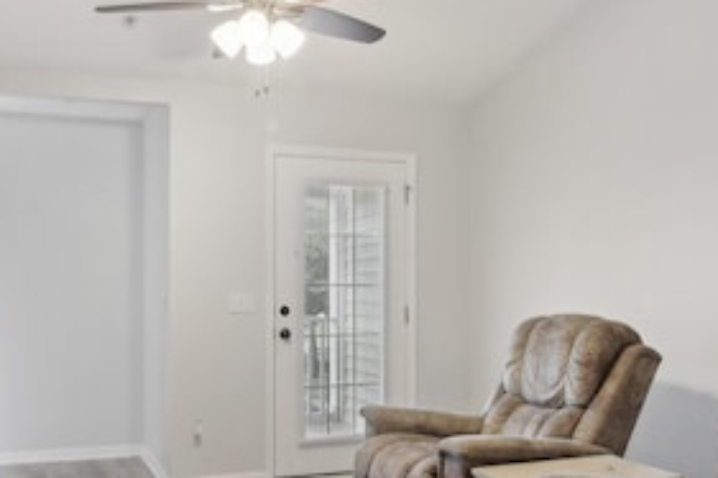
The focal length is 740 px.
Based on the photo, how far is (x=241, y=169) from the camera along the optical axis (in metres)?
4.57

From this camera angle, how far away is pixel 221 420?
14.4 ft

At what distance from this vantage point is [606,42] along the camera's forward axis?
4207 millimetres

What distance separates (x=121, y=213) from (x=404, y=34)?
245cm

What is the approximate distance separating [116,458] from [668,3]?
440cm

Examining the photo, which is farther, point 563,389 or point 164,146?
point 164,146

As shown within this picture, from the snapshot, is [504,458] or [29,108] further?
[29,108]

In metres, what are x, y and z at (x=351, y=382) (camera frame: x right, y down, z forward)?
(-0.08, 0.95, 4.85)

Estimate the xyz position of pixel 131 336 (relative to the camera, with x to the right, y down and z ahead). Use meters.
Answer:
(-1.72, 0.73, 5.30)

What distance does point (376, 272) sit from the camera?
4.95 metres

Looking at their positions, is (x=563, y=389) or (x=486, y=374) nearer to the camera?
(x=563, y=389)

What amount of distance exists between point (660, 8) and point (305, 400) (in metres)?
2.90

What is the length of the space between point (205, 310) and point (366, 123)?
1635mm

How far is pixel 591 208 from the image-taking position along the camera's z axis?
169 inches

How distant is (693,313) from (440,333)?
178cm

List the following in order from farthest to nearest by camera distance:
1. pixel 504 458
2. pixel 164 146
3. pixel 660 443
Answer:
pixel 164 146 → pixel 660 443 → pixel 504 458

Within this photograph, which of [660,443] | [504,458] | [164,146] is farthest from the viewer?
[164,146]

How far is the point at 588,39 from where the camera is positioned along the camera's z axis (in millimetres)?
4320

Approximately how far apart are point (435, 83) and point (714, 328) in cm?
226

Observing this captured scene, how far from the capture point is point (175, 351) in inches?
170

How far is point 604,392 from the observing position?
123 inches

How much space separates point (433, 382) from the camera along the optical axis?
16.6ft

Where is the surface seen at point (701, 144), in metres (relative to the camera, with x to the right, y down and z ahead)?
(1.55, -0.42, 3.69)
